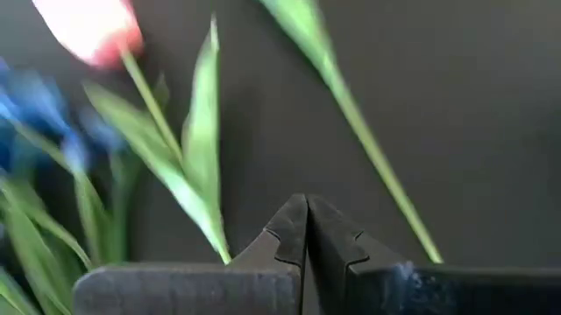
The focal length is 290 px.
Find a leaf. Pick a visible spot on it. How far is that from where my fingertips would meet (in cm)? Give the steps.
Where the fingertips would meet: at (308, 209), depth ~ 11.0 cm
Leaf: at (137, 127), depth ~ 13.5 cm
Ahead = object depth - fingertip depth = 13.5 - 11.0 = 2.5 cm
Right of the fingertips ~ -8.0 cm
Down from the fingertips ~ -3.5 cm
Distance = sqrt(ahead**2 + right**2 + down**2) = sqrt(2.5**2 + (-8.0)**2 + (-3.5)**2) = 9.1 cm
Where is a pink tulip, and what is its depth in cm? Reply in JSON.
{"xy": [92, 25], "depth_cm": 12.2}
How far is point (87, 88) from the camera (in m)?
0.14
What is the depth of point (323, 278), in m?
0.08
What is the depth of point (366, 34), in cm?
16.3
